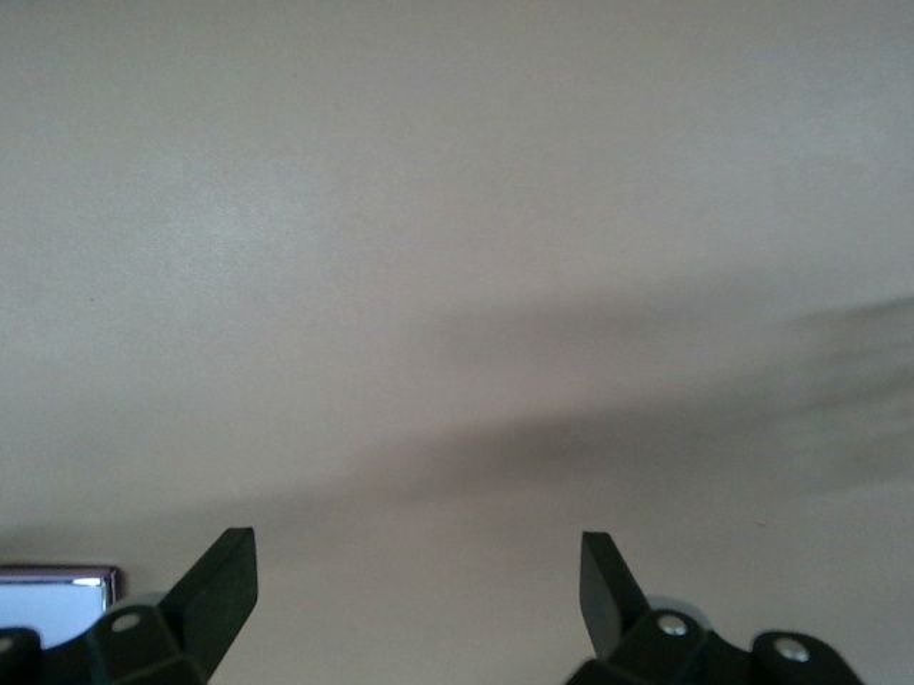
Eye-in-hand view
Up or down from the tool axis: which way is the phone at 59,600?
down

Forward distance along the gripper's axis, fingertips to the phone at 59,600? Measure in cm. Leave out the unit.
13.5

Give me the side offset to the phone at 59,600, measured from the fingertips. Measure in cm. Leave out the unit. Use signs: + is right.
-21.3

